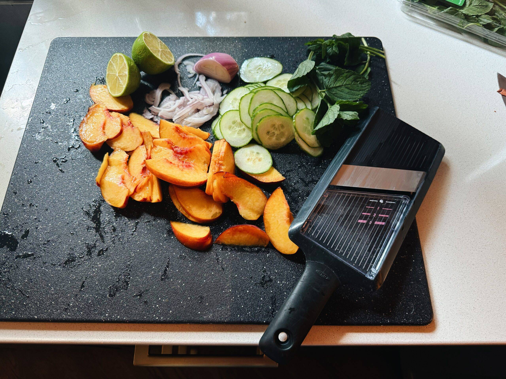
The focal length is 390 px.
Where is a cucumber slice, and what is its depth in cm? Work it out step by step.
Location: (259, 69)
Endpoints: (239, 72), (282, 66)
Apparent size = √((282 - 239)² + (72 - 66)²) = 43 px
True size ≈ 5.6 cm
Depth = focal length × true size / apparent size = 390 × 5.6 / 43 = 50.8 cm
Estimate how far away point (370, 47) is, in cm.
52.8
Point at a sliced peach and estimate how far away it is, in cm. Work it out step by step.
Location: (278, 222)
Endpoints: (274, 191), (284, 253)
Apparent size = √((284 - 274)² + (253 - 191)²) = 63 px
True size ≈ 6.6 cm
Depth = focal length × true size / apparent size = 390 × 6.6 / 63 = 40.9 cm
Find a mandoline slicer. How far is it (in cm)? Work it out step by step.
Location: (355, 221)
Endpoints: (272, 358), (410, 126)
Apparent size = √((410 - 272)² + (358 - 126)²) = 270 px
True size ≈ 26.9 cm
Depth = focal length × true size / apparent size = 390 × 26.9 / 270 = 38.9 cm
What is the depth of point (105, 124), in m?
0.450
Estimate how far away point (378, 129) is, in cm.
43.5
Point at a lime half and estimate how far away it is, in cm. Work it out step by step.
Location: (122, 75)
Endpoints: (120, 52), (124, 95)
Apparent size = √((124 - 120)² + (95 - 52)²) = 43 px
True size ≈ 5.2 cm
Depth = focal length × true size / apparent size = 390 × 5.2 / 43 = 47.2 cm
